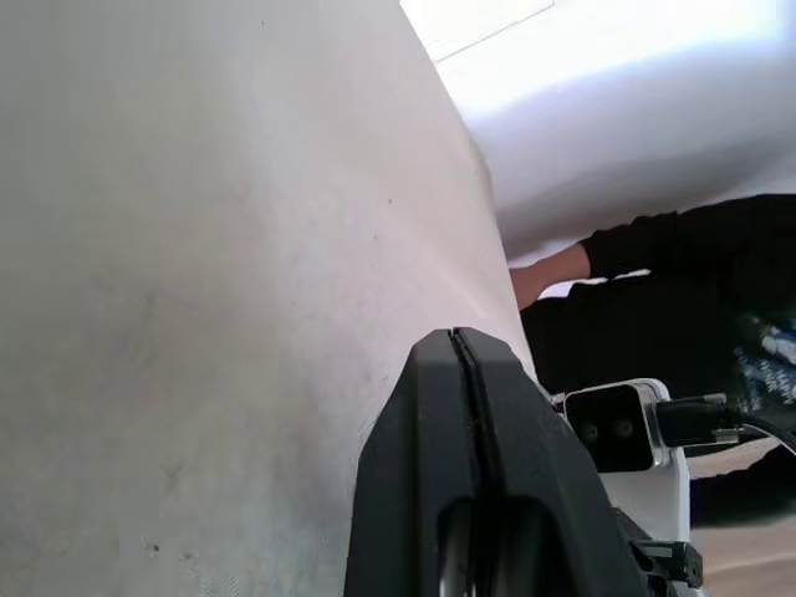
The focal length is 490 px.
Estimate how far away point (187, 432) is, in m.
0.122
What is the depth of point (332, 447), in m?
0.181
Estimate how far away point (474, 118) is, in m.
0.730
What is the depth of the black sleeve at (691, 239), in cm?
86.0
